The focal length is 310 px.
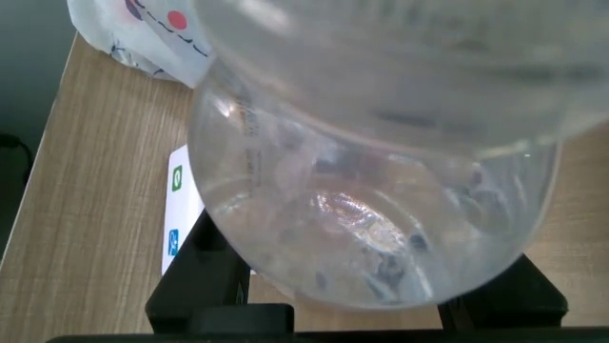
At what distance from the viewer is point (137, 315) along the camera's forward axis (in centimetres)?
21.5

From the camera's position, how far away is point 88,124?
0.222 meters

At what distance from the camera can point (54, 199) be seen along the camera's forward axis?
202mm

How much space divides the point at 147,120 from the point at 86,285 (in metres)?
0.125

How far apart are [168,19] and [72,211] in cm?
14.7

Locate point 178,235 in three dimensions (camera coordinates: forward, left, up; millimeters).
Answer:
(212, 87, -44)

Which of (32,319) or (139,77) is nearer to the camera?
(32,319)

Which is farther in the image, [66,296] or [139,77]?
[139,77]

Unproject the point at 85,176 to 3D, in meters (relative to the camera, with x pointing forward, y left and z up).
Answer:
(0.214, 0.152, -0.004)

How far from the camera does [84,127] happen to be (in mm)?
220

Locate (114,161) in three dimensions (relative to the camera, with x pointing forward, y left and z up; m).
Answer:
(0.227, 0.140, 0.007)

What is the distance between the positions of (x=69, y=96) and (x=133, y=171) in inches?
2.61

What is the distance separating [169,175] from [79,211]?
62mm

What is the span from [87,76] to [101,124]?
0.122ft

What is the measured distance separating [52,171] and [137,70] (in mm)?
98

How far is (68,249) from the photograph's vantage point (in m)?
0.200

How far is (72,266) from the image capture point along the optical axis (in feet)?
0.655

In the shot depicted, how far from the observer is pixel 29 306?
184mm

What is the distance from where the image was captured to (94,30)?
0.226m

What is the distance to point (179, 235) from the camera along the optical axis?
0.211 m
